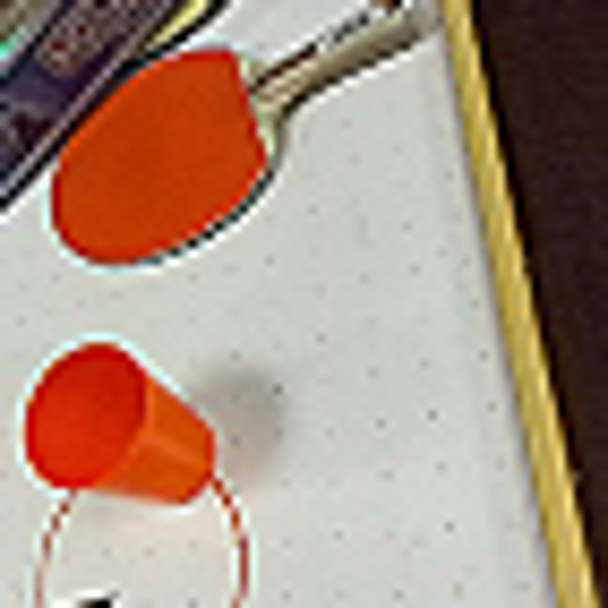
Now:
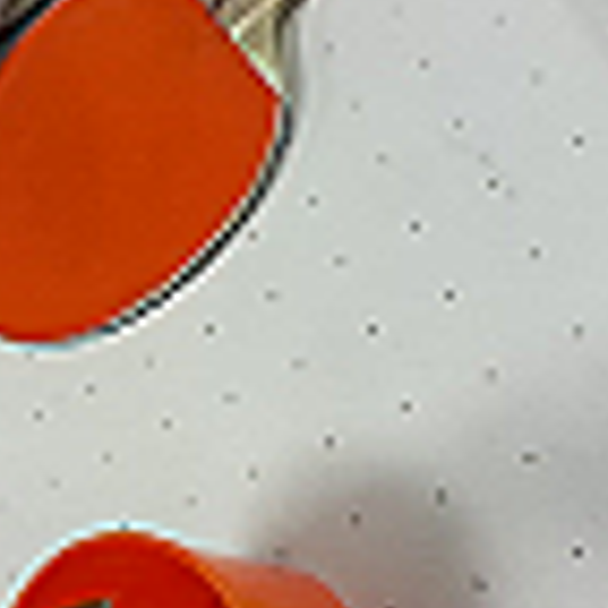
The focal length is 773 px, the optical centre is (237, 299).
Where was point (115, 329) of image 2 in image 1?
[139, 266]
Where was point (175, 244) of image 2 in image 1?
[186, 227]
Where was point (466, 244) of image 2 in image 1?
[335, 267]
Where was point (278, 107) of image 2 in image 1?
[265, 163]
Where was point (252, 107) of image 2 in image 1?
[251, 159]
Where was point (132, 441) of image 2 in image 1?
[132, 329]
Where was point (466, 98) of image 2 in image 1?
[364, 188]
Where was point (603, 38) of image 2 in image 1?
[440, 176]
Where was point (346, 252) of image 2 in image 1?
[276, 256]
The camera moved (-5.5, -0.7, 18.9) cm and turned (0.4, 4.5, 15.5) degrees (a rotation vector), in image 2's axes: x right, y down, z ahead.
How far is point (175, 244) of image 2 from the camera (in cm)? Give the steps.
Same point in image 1: (186, 227)
Lens distortion: small
Without the rotation = (186, 227) rotated by (-0.4, -4.5, -15.5) degrees = (108, 256)
Disparity in x = 108 − 175 = -67 px
Pixels from centre = 108 − 237 = -129 px
Depth = (focal length × move right − pixels from centre × move ahead) / disparity = (773 × (-5.5) − (-129) × 18.9) / (-67) = (-4251.5 − (-2438.1)) / (-67) = -1813.4 / (-67) = 27.1 cm
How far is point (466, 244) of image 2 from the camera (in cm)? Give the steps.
Same point in image 1: (335, 267)
Lens distortion: small
Without the rotation = (335, 267) rotated by (-0.4, -4.5, -15.5) degrees = (263, 256)
Disparity in x = 263 − 466 = -203 px
Pixels from centre = 263 − 237 = 26 px
Depth = (focal length × move right − pixels from centre × move ahead) / disparity = (773 × (-5.5) − 26 × 18.9) / (-203) = (-4251.5 − 491.4) / (-203) = -4742.9 / (-203) = 23.4 cm
